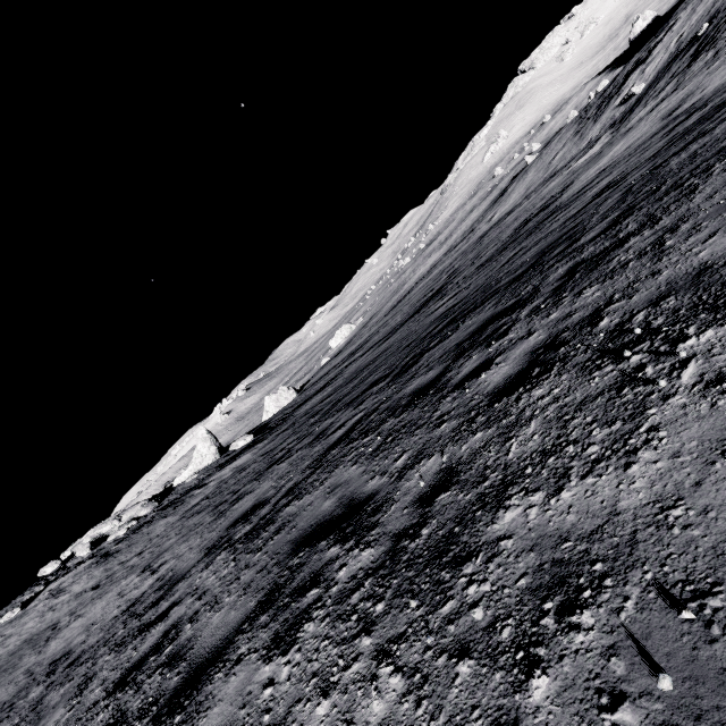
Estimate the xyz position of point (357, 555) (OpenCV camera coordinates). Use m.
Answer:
(-0.04, 1.54, 2.91)

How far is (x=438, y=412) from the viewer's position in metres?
4.30

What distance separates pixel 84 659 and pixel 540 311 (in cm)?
998

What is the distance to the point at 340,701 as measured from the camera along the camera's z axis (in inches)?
73.0

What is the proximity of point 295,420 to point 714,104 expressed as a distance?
18.0 meters

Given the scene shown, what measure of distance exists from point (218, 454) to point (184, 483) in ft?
7.86

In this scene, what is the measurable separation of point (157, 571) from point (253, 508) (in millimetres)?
3831

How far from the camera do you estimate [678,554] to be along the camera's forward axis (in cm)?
133

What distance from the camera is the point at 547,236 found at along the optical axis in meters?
10.4

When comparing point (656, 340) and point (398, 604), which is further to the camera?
point (656, 340)

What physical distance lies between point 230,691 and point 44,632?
43.8 ft

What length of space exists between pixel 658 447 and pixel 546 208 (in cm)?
1894

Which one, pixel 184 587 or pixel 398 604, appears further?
pixel 184 587

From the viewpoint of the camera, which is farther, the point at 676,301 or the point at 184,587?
the point at 184,587

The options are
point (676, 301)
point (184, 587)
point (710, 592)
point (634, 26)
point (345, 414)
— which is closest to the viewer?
point (710, 592)

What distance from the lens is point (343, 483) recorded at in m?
4.60

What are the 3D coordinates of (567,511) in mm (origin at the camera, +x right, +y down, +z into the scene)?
(1032, 746, 1829)

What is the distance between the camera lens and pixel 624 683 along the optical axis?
3.74ft

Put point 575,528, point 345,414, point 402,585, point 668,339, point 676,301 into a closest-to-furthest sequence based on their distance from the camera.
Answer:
point 575,528
point 402,585
point 668,339
point 676,301
point 345,414

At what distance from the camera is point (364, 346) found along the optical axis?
28.8 metres

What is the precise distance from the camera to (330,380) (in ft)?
77.3

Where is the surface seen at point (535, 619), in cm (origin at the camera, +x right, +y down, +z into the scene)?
(71, 106, 149)

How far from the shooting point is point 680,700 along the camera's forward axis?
103 cm
